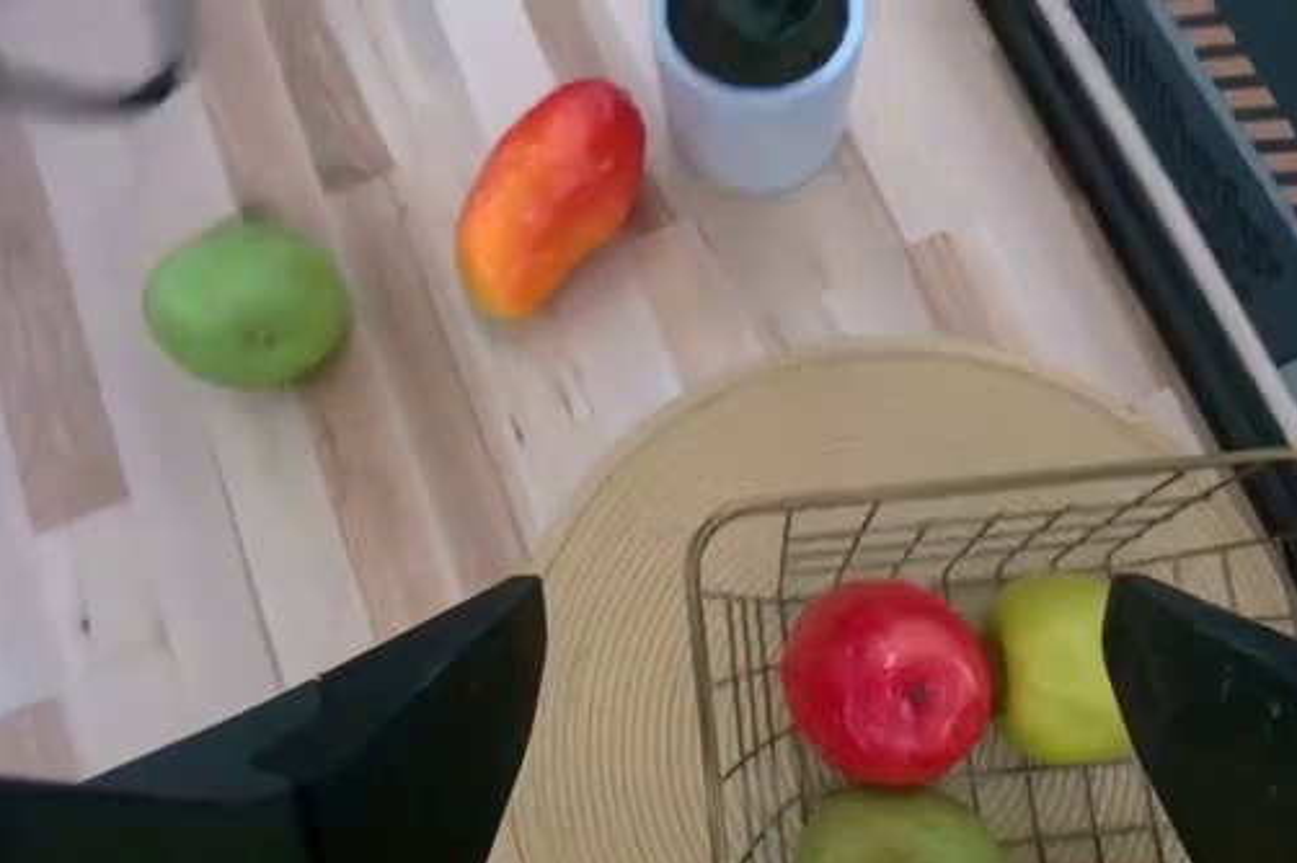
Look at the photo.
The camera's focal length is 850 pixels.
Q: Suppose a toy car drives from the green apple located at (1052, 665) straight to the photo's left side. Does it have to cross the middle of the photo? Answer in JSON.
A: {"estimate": "yes"}
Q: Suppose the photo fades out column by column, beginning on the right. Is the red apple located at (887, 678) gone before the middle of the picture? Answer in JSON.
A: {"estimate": "yes"}
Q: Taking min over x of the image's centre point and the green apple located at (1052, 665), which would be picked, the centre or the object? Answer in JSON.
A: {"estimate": "the centre"}
